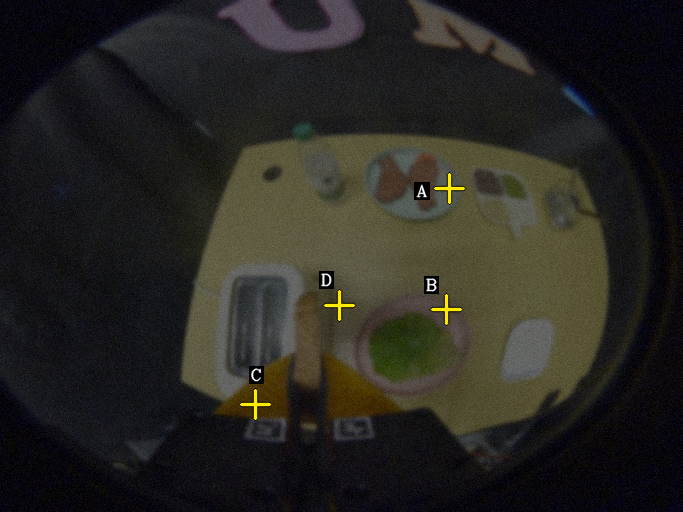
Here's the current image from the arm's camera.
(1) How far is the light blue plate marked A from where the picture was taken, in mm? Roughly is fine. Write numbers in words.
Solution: Four hundred fifty-six millimetres
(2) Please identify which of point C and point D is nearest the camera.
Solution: Point C
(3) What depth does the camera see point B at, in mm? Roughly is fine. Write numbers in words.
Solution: Three hundred sixty-seven millimetres
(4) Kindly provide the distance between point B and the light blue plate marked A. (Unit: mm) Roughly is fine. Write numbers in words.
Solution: Two hundred ninety-three millimetres
